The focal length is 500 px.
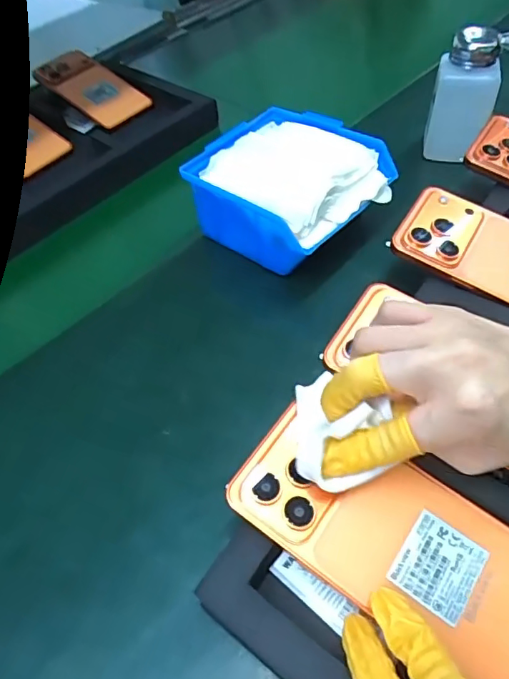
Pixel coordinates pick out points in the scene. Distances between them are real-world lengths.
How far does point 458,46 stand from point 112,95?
392 millimetres

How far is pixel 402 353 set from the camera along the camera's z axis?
234 mm

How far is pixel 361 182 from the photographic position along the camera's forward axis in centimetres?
39.5

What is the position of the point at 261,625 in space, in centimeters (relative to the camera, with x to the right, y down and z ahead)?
(0.3, 13.2, 23.2)

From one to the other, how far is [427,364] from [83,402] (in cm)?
23.0

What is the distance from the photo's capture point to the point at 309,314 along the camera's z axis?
38.4 cm

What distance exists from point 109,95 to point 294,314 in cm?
40.6

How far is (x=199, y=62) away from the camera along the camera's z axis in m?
1.316

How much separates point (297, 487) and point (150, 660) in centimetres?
11.4

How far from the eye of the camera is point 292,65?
1365 millimetres

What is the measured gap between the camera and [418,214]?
0.366 m

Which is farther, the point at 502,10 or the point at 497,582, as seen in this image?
the point at 502,10

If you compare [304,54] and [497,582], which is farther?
[304,54]

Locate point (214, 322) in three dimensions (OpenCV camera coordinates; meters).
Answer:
(-0.030, -0.013, 0.379)

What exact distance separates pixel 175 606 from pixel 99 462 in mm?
102

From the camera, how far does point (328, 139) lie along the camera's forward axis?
1.364 ft

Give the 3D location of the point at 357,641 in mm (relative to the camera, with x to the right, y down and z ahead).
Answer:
(45, 133, 221)

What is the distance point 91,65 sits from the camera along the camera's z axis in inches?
24.47

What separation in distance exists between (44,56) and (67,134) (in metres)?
0.379

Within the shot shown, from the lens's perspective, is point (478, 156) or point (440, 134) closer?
point (478, 156)

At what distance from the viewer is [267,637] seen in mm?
230

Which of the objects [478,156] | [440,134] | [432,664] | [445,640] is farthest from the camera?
[440,134]

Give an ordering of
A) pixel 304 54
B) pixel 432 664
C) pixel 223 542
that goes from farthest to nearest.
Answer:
pixel 304 54 → pixel 223 542 → pixel 432 664
